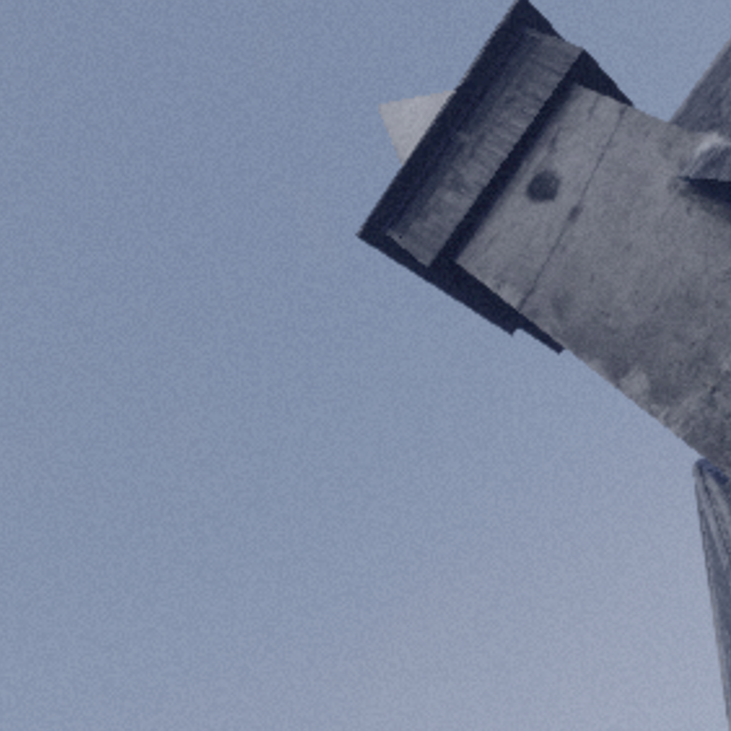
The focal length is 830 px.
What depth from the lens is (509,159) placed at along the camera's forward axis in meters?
12.4

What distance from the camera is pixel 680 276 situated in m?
9.90

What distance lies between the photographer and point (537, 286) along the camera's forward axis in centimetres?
1141

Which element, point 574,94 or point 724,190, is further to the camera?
point 574,94

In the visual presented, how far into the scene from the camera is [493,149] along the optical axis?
41.4ft

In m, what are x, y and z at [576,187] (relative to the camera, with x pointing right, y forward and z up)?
(2.97, 11.50, 2.43)

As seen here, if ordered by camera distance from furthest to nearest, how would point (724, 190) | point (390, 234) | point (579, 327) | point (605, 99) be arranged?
point (390, 234) → point (605, 99) → point (579, 327) → point (724, 190)

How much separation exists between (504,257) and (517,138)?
72.2 inches

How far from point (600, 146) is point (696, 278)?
2.69 meters

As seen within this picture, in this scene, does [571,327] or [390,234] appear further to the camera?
[390,234]

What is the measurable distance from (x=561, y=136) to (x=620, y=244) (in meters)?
2.26

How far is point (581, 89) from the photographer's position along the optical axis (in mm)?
12036

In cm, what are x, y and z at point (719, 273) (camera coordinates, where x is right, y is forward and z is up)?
(412, 955, 105)

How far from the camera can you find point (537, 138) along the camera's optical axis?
40.5 ft

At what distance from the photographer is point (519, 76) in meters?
12.8

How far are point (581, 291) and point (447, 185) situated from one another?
10.7 ft

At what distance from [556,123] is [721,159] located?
133 inches

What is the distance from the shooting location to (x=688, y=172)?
10033mm

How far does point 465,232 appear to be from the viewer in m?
12.7

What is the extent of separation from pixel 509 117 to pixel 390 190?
2.17m

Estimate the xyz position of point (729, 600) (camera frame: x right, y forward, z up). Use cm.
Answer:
(609, 1348, -388)

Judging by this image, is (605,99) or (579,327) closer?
(579,327)

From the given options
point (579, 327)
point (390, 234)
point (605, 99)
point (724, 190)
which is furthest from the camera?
point (390, 234)
